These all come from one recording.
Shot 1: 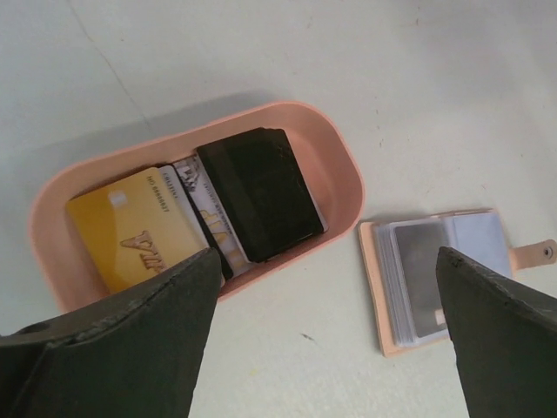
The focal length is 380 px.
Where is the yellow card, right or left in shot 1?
Left
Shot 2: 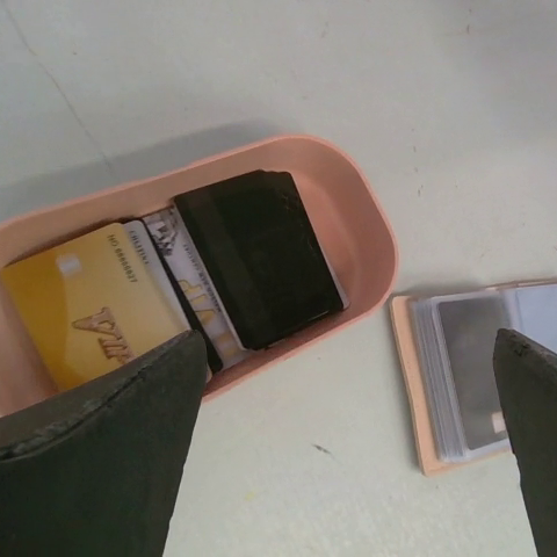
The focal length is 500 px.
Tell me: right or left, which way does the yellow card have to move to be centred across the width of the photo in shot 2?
Right
